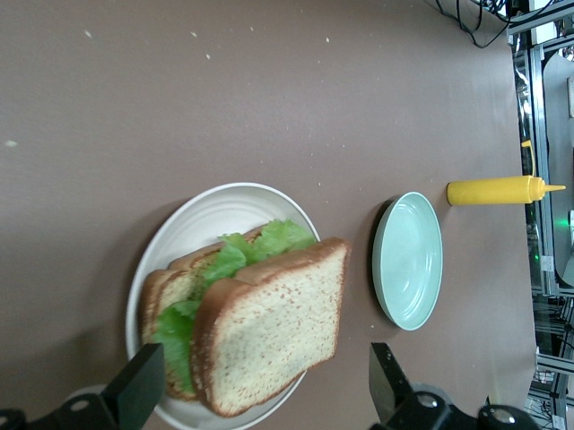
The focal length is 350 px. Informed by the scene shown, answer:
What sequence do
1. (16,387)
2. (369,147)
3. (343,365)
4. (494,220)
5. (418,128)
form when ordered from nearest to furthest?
1. (16,387)
2. (343,365)
3. (369,147)
4. (418,128)
5. (494,220)

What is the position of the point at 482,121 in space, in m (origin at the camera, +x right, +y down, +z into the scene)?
(0.484, -0.245, 0.868)

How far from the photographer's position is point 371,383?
147 mm

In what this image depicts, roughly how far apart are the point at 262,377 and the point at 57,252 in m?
0.162

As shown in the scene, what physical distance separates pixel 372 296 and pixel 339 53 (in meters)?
0.322

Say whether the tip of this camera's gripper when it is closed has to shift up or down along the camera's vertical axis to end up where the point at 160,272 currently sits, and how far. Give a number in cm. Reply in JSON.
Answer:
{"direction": "up", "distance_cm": 2.4}

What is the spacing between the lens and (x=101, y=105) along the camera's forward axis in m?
0.234

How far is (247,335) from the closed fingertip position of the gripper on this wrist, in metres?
0.075

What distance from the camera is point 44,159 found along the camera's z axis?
0.689ft

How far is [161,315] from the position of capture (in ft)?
0.794

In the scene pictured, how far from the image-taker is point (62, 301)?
215mm

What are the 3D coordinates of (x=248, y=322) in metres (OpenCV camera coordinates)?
(-0.028, 0.070, 0.234)

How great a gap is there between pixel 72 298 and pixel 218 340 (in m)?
0.097

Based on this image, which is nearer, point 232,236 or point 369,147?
point 232,236

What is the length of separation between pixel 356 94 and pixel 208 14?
22.8 cm

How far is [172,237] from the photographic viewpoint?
0.840 feet

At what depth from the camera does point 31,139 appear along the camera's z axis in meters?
0.206

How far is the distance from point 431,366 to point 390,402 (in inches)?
22.90

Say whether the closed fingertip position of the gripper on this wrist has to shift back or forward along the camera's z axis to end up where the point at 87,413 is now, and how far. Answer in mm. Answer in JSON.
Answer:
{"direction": "back", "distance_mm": 65}

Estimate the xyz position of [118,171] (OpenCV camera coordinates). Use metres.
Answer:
(-0.119, -0.033, 0.241)

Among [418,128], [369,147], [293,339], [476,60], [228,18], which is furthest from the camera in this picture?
[476,60]

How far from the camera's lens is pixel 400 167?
545 millimetres

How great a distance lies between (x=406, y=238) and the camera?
21.29 inches

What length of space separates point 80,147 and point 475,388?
0.909 metres

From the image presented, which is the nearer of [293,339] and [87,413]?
[87,413]

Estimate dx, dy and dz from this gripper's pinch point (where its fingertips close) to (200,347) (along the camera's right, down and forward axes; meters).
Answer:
(-0.046, 0.019, 0.054)

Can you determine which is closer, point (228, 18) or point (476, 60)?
point (228, 18)
